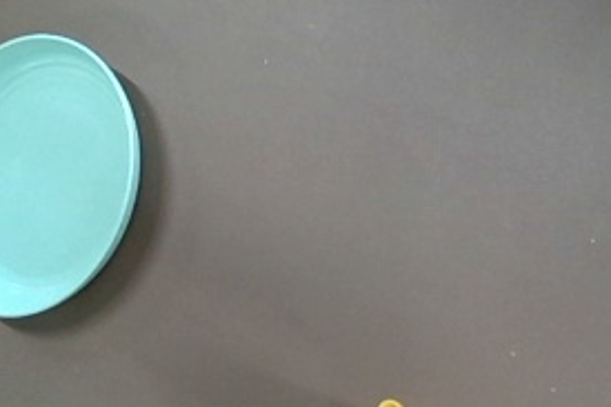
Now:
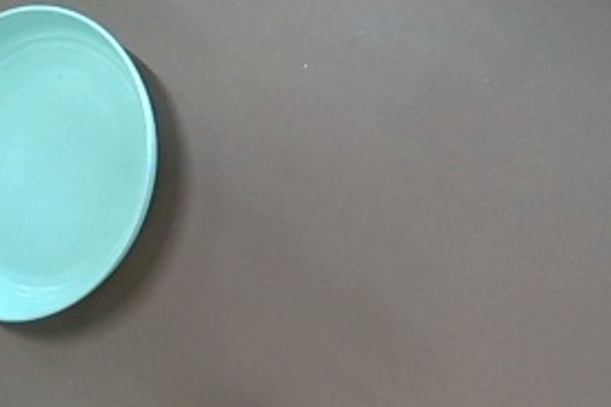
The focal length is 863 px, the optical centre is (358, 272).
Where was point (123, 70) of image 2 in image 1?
[107, 84]
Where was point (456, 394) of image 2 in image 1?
[418, 337]
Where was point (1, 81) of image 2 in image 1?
[2, 107]
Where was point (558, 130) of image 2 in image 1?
[490, 88]
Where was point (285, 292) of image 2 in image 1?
[260, 263]
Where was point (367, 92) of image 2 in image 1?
[321, 76]
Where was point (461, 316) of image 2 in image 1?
[417, 265]
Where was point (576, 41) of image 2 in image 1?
[499, 8]
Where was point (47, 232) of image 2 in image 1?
[48, 235]
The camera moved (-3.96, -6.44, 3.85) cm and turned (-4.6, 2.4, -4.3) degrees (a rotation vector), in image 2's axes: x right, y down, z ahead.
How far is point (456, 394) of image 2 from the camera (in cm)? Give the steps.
Same point in image 1: (418, 337)
Lens distortion: small
Without the rotation = (418, 337) rotated by (4.6, -2.4, 4.3) degrees = (379, 271)
Disparity in y = 271 − 394 = -123 px
Pixels from centre = 271 − 272 = -1 px
Depth = (focal length × move down − pixels from centre × move ahead) / disparity = (863 × (-6.44) − (-1) × 3.85) / (-123) = (-5557.72 − (-3.85)) / (-123) = -5553.87 / (-123) = 45.2 cm
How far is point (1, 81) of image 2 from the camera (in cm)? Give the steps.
Same point in image 1: (2, 107)
Lens distortion: small
Without the rotation = (2, 107) rotated by (4.6, -2.4, 4.3) degrees = (-32, 1)
Disparity in y = 1 − 81 = -80 px
Pixels from centre = 1 − 272 = -271 px
Depth = (focal length × move down − pixels from centre × move ahead) / disparity = (863 × (-6.44) − (-271) × 3.85) / (-80) = (-5557.72 − (-1043.35)) / (-80) = -4514.37 / (-80) = 56.4 cm
